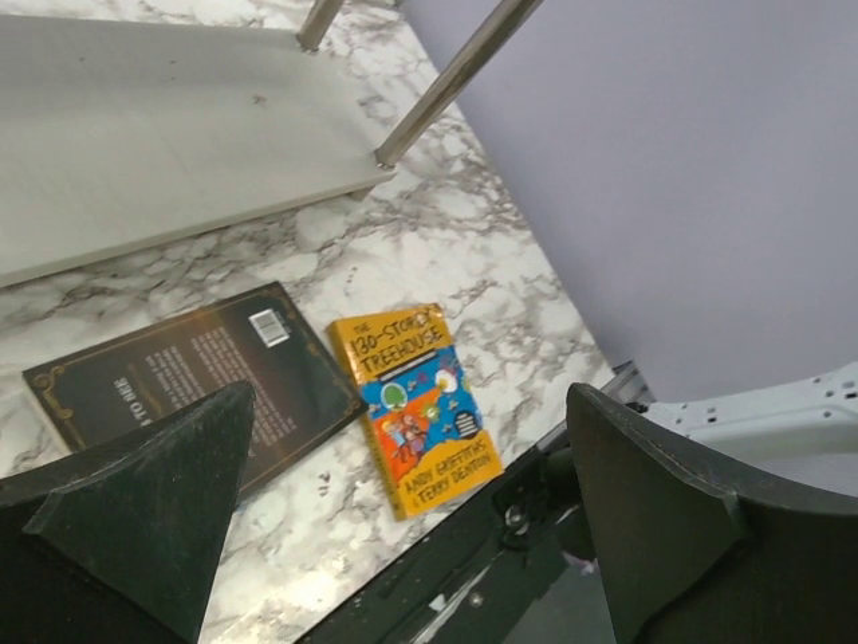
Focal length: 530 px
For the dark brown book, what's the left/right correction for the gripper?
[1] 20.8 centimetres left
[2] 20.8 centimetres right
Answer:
[1]
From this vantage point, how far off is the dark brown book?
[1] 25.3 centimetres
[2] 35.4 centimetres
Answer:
[2]
